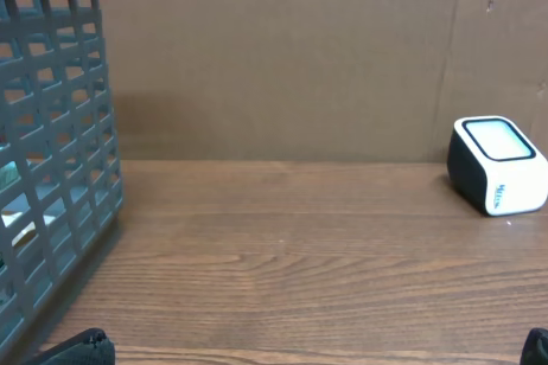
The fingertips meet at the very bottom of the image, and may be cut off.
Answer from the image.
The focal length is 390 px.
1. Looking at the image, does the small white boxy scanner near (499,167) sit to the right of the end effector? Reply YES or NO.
YES
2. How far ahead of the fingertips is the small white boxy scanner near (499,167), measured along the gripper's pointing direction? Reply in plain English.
The along-axis distance from the fingertips to the small white boxy scanner near (499,167) works out to 35.9 cm.
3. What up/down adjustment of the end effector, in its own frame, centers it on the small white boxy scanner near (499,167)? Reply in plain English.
The up/down offset of the small white boxy scanner near (499,167) from the tool axis, in the tool frame, is 7.7 cm down.
